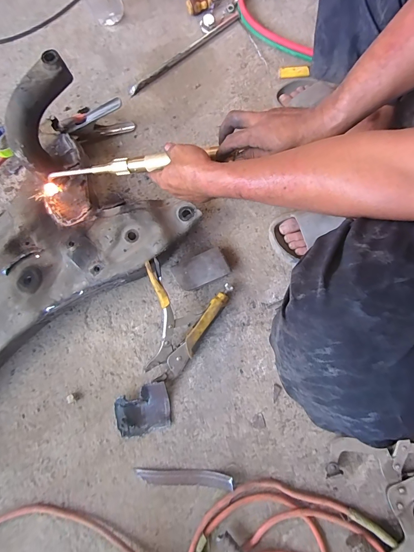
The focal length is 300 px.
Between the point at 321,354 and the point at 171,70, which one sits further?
the point at 171,70

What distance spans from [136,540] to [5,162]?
30.36 inches

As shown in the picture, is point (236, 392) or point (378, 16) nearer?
point (378, 16)

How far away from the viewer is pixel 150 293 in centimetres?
61.9

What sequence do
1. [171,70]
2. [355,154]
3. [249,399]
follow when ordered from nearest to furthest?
[355,154] < [249,399] < [171,70]

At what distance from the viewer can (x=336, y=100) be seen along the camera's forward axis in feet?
1.095

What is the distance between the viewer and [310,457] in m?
0.549

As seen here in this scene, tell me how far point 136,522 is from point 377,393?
0.559 metres

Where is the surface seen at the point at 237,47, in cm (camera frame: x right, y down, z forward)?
(7.4, -54.4, 67.9)

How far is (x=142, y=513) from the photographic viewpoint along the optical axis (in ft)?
1.870

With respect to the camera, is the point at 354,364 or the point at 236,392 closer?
the point at 354,364

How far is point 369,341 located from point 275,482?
477 mm

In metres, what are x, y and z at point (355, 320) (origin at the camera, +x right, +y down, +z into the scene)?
(0.096, 0.028, 0.193)

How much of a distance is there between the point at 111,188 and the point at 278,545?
0.717m

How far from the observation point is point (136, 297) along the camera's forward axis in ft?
2.037

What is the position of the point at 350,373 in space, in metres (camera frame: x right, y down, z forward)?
(0.091, 0.060, 0.191)

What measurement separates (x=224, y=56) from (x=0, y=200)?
1.974ft

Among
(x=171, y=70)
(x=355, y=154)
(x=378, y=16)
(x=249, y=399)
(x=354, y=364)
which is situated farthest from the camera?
(x=171, y=70)

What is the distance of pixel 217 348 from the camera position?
23.20 inches

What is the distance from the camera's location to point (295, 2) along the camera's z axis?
0.681 metres

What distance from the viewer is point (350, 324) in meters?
0.193

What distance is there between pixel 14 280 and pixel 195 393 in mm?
387

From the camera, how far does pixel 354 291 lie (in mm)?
201
